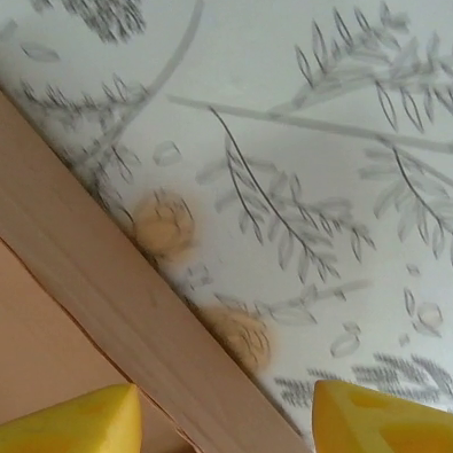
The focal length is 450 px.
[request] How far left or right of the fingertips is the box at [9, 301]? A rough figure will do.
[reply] 7 centimeters to the left
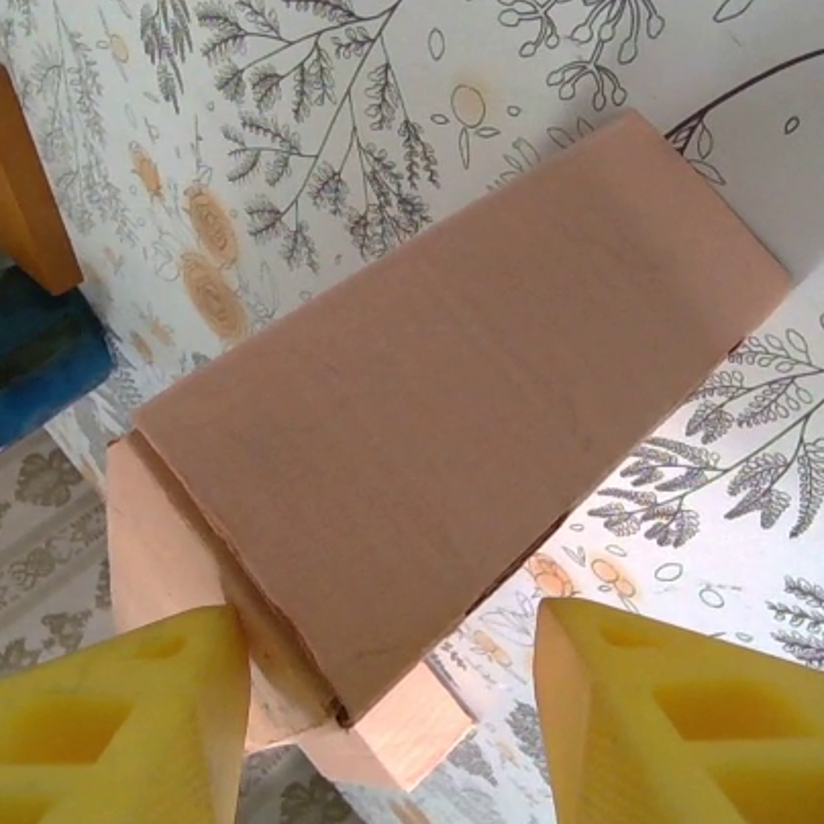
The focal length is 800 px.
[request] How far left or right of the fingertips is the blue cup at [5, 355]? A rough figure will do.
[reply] 19 centimeters to the left
